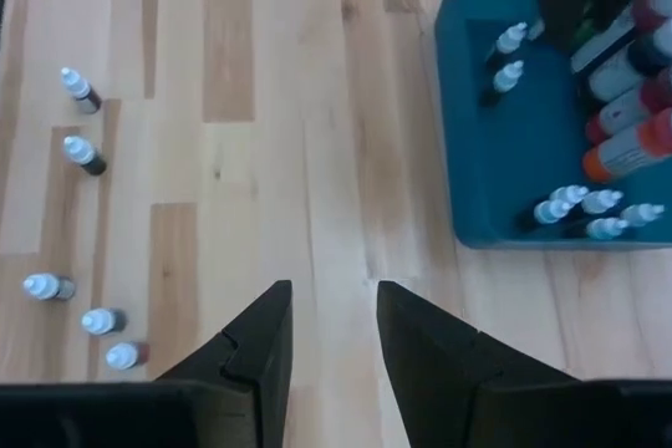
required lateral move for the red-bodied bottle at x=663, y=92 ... Right.
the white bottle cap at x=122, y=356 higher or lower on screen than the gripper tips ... Lower.
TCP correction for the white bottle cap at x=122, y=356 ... Left 13 cm, down 12 cm.
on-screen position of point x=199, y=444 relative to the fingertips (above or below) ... Below.
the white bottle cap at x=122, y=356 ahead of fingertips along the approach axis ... 13 cm.
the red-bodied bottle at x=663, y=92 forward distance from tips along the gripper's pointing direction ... 22 cm.
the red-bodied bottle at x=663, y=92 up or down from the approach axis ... Up.
